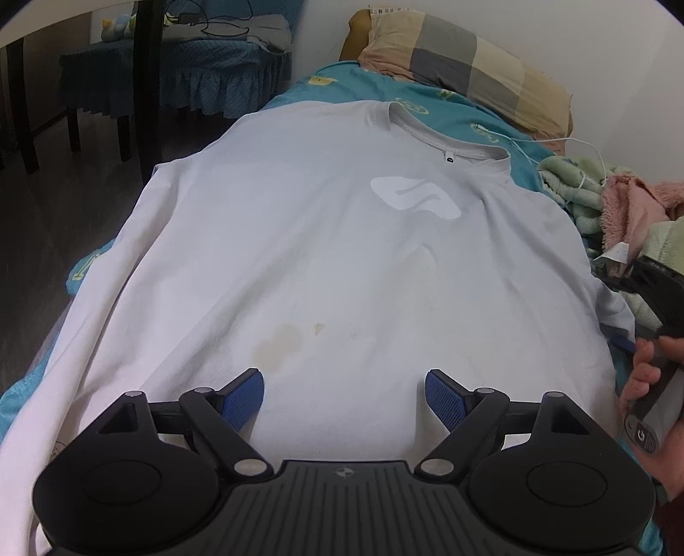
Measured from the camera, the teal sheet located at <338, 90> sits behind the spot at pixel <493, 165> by 10 cm.
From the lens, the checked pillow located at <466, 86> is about 69 cm away.
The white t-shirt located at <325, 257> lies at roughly 23 cm from the camera.
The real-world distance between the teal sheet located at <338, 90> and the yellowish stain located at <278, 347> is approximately 55 cm.
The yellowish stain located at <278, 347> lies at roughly 17 cm from the camera.
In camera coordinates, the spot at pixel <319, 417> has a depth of 16 cm.
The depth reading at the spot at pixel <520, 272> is 28 cm.
